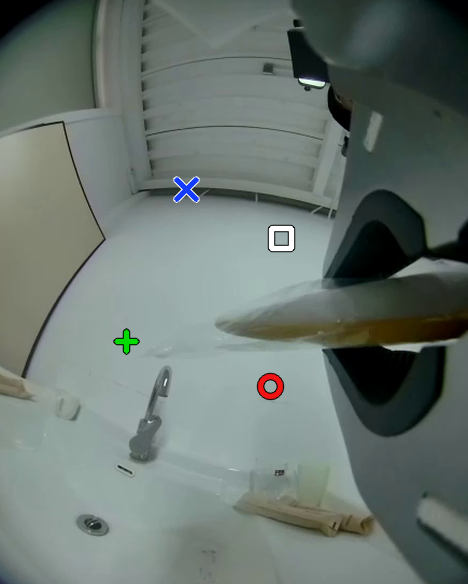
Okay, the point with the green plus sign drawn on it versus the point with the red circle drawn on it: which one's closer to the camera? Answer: That would be the point with the red circle drawn on it.
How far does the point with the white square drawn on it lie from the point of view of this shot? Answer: 1.034 metres, roughly.
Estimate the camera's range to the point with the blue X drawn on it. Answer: About 1.664 metres.
